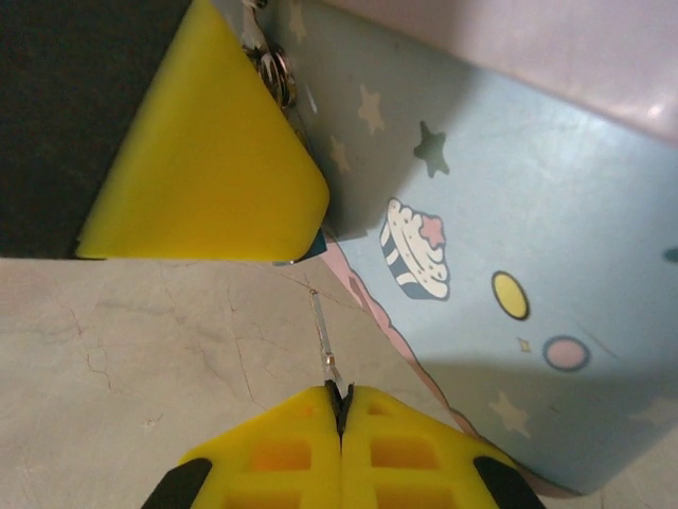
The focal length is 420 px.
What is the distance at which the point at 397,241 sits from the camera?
66 millimetres

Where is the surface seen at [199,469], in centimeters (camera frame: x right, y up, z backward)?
(-2.0, -3.2, -6.2)

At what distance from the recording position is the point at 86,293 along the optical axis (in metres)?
0.254

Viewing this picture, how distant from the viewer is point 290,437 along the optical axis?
2.81 inches

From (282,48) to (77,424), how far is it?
209 mm

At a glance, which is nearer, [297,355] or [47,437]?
[297,355]

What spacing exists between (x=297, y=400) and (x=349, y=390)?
0.012 m

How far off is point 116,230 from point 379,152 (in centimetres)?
3.6

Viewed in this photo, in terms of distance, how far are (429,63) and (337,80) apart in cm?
2.2

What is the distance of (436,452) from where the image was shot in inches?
2.60

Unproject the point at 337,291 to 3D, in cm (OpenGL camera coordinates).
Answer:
(0.1, -1.5, -17.2)

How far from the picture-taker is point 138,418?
18.7cm

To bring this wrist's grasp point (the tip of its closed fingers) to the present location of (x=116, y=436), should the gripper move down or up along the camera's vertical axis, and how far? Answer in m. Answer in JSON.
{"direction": "down", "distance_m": 0.047}

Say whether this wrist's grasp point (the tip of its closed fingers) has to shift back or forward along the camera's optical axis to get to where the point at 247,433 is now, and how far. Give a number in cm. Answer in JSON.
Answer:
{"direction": "back", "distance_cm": 2.1}

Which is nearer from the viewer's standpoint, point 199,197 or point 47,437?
point 199,197

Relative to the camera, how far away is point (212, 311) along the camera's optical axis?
0.199m

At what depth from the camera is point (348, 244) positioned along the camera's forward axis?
84 mm

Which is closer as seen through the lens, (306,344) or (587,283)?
(587,283)

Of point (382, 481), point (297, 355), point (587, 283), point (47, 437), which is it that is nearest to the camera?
point (587, 283)

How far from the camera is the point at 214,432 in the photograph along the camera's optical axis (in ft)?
0.544

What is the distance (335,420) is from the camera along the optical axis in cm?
7.5

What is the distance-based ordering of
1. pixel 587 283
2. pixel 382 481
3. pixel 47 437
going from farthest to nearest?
pixel 47 437 > pixel 382 481 > pixel 587 283

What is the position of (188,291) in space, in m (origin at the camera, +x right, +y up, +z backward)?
(-0.075, -0.018, -0.214)

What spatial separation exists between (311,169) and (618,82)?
1.84 inches

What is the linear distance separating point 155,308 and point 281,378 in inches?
3.67

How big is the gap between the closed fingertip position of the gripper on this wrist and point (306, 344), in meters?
0.075

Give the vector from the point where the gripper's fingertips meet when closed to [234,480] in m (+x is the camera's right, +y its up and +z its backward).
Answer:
(-0.016, 0.003, 0.034)
